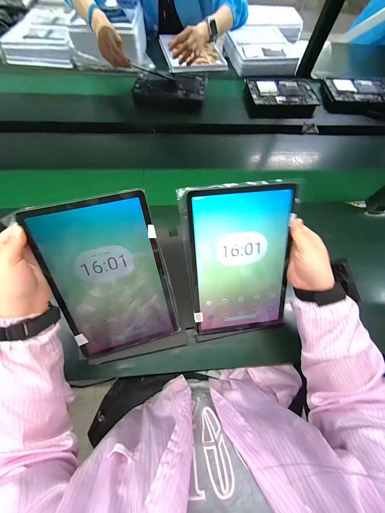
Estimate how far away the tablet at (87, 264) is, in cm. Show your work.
Endpoints: (84, 199), (129, 351)
Physical size: about 25.2 cm
Apparent size = sqrt((129 - 84)^2 + (351 - 199)^2) = 159 px
Focal length: about 200 px
Distance from the camera = focal length * physical size / apparent size = 200 * 25.2 / 159 = 31.7 cm
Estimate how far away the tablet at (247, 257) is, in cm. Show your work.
Endpoints: (241, 185), (241, 329)
Physical size: about 24.2 cm
Apparent size = 329 - 185 = 144 px
Distance from the camera = focal length * physical size / apparent size = 200 * 24.2 / 144 = 33.6 cm
